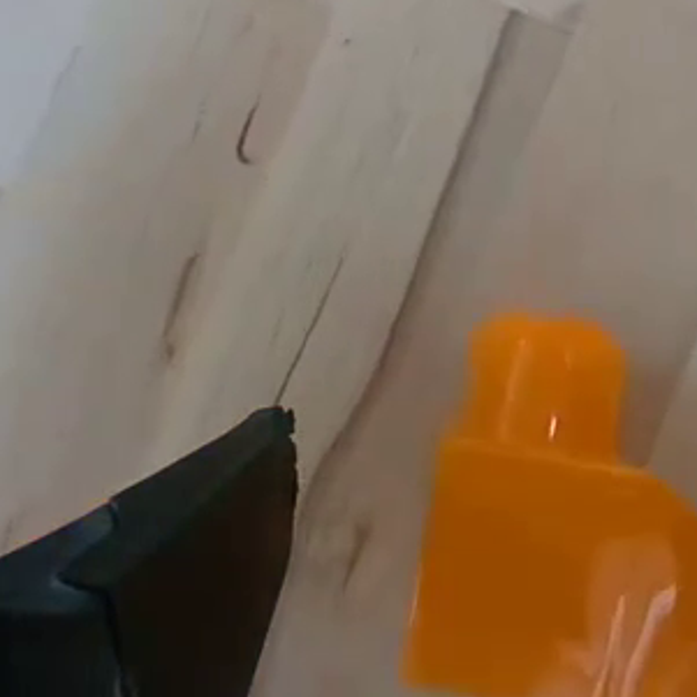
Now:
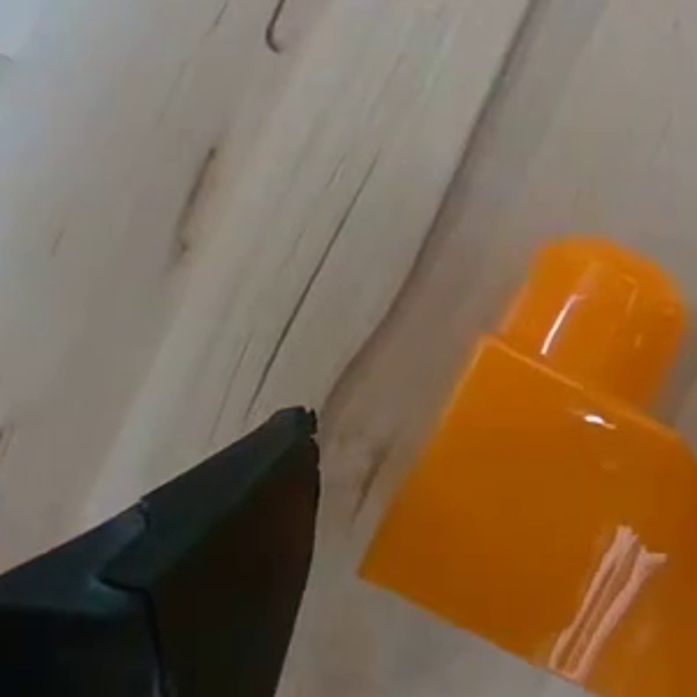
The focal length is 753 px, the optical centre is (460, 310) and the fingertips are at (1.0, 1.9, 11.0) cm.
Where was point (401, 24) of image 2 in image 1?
[360, 130]
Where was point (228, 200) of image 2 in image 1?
[209, 304]
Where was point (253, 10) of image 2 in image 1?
[224, 127]
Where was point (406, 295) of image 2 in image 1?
[382, 374]
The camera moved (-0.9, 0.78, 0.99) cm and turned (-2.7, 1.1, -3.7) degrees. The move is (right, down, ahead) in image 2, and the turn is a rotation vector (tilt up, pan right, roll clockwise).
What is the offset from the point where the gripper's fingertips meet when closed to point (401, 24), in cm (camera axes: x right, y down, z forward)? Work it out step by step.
Same point in image 1: (360, 130)
Lens distortion: small
With the camera's turn undone = (360, 130) rotated by (2.7, -1.1, 3.7) degrees = (357, 85)
Disparity in y = 85 - 24 = 61 px
Pixels from centre = 85 - 310 = -225 px
Depth = (focal length · move down - pixels from centre · move ahead) / disparity = (753 · 0.78 - (-225) · 0.99) / 61 = (587.34 - (-222.75)) / 61 = 810.09 / 61 = 13.3 cm
Right of the camera = (x - centre x) · depth / focal length = (401 - 460) · 13.3 / 753 = -1.0 cm
Down from the camera = (y - centre y) · depth / focal length = (24 - 310) · 13.3 / 753 = -5.1 cm
Offset = (right, down, depth) - fingertips = (-1.0, -5.1, 13.3) - (1.0, 1.9, 11.0) = (-2.0, -7.0, 2.3) cm
Between the fingers? no
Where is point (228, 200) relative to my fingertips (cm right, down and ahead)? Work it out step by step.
Same point in image 1: (209, 304)
Lens distortion: small
With the camera's turn undone = (209, 304) rotated by (2.7, -1.1, 3.7) degrees = (194, 252)
Disparity in y = 252 - 200 = 52 px
Pixels from centre = 252 - 310 = -58 px
Depth = (focal length · move down - pixels from centre · move ahead) / disparity = (753 · 0.78 - (-58) · 0.99) / 52 = (587.34 - (-57.42)) / 52 = 644.76 / 52 = 12.4 cm
Right of the camera = (x - centre x) · depth / focal length = (228 - 460) · 12.4 / 753 = -3.8 cm
Down from the camera = (y - centre y) · depth / focal length = (200 - 310) · 12.4 / 753 = -1.8 cm
Offset = (right, down, depth) - fingertips = (-3.8, -1.8, 12.4) - (1.0, 1.9, 11.0) = (-4.8, -3.7, 1.4) cm
Between the fingers? no
